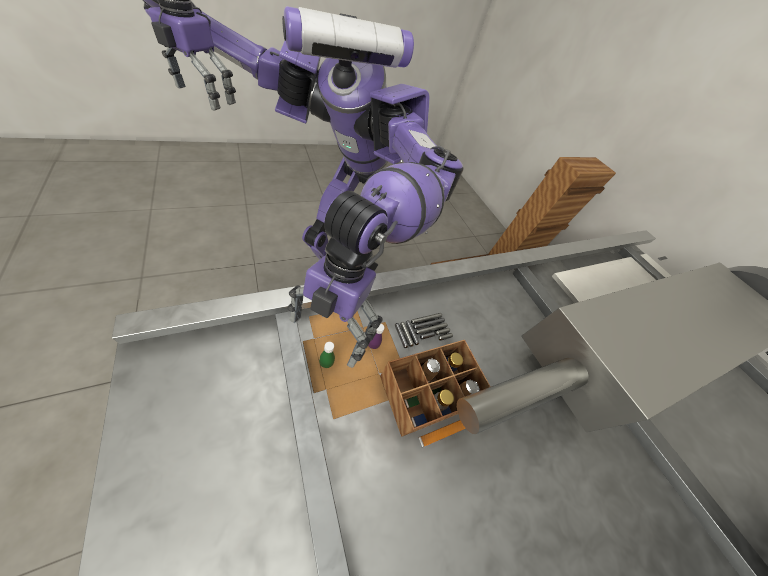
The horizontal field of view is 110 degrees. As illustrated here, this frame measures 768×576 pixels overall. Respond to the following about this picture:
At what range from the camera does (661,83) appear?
1.463 meters

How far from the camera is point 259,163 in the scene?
2.405 m

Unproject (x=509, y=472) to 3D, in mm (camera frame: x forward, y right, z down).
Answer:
(636, 294, 433)

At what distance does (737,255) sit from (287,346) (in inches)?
82.36

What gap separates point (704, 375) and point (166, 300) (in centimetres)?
215.7

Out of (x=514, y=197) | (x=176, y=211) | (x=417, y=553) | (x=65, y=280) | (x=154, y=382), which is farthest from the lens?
(x=514, y=197)

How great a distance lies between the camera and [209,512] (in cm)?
49.5

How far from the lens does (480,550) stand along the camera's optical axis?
0.542 m

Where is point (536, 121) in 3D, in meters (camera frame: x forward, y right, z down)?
(2.132, 1.200, -1.310)

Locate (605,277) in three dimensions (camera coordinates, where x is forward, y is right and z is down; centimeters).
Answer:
(111.3, 90.9, -4.3)

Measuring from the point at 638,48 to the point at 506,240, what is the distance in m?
1.226

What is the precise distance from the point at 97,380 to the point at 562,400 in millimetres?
1867

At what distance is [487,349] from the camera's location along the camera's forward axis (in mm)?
823

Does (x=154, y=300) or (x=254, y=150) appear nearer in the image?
(x=154, y=300)

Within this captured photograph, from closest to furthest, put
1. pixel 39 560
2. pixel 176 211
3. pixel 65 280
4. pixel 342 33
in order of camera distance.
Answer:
pixel 342 33, pixel 39 560, pixel 65 280, pixel 176 211

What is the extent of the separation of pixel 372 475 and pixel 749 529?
3.126 feet

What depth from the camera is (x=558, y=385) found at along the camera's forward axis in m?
0.601

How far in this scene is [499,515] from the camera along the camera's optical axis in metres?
0.582

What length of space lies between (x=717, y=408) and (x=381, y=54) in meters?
1.481

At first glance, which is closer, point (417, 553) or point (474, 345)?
point (417, 553)

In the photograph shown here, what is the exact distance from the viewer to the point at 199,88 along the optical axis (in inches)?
83.65

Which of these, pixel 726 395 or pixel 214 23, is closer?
pixel 214 23

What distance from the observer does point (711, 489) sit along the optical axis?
70.9 cm
